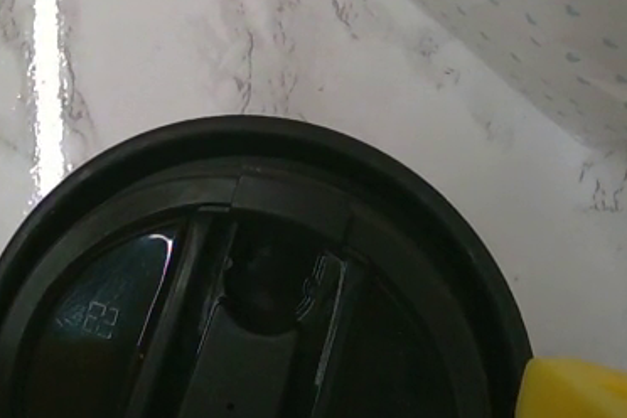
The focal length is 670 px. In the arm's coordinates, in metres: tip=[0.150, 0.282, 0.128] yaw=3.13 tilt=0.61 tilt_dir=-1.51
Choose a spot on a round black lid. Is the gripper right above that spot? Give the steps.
Round black lid: at (248, 346)
Where the gripper would land: (233, 384)
Offset right in the picture: about 0.003 m
Offset up in the picture: about 0.006 m
Picture right, in the arm's axes = (cos(yaw), sin(yaw)) = (cos(3.13), sin(3.13)) = (-1.000, 0.012)
Picture up, in the arm's axes = (-sin(yaw), cos(yaw)) = (-0.012, -1.000)
Move = offset right * picture right + offset up * picture up = 0.003 * (-1.000, 0.012) + 0.006 * (-0.012, -1.000) = (-0.003, -0.006) m
Target = tip + move = (0.150, 0.282) + (-0.003, -0.006) = (0.147, 0.276) m
Length of the move = sqrt((-0.003)^2 + (-0.006)^2) = 0.007 m
Lined up (within 0.02 m)? 0.007 < 0.02, so yes
